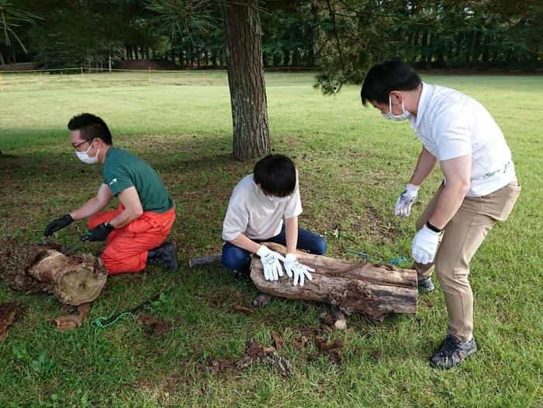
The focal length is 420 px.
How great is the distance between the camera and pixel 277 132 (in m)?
8.46

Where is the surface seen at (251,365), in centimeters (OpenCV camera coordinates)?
(-10, 83, 216)

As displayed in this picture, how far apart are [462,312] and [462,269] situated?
0.23 m

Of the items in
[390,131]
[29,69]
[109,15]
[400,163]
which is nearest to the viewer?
[109,15]

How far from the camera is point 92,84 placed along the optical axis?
2423 centimetres

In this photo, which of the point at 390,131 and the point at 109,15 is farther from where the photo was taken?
the point at 390,131

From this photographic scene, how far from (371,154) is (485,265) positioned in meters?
3.68

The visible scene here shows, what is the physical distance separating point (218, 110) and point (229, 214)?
33.5 ft

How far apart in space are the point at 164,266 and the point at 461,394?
2.07 meters

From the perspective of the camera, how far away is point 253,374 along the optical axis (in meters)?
2.11

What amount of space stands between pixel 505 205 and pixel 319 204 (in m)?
2.35

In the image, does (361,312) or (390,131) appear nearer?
(361,312)

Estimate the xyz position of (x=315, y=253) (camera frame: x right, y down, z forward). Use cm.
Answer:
(32, 36, 302)

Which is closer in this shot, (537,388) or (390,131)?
(537,388)

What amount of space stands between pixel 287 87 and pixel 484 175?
2097 cm

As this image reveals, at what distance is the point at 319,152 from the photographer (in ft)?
22.0

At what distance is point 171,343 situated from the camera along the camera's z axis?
2.31 m

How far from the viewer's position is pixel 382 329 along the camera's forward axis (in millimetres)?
2424

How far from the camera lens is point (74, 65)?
3169 cm

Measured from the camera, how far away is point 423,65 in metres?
36.2

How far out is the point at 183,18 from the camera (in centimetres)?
246

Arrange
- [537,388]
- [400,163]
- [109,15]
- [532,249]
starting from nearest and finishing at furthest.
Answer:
[537,388] → [532,249] → [109,15] → [400,163]

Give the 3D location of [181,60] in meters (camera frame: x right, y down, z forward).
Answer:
(-8.40, -13.46, 39.28)
